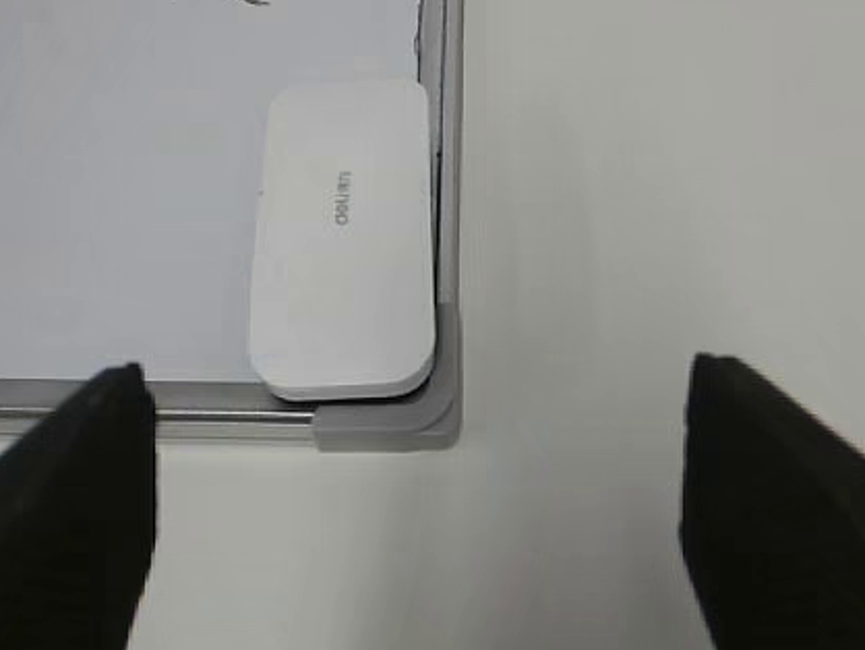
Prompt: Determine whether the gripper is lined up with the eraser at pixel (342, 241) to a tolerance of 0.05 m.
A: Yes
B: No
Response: B: No

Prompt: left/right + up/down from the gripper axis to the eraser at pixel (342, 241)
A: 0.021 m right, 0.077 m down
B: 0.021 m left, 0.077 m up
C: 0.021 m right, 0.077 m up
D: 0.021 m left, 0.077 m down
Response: D: 0.021 m left, 0.077 m down

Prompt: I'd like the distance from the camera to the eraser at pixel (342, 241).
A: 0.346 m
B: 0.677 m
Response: A: 0.346 m

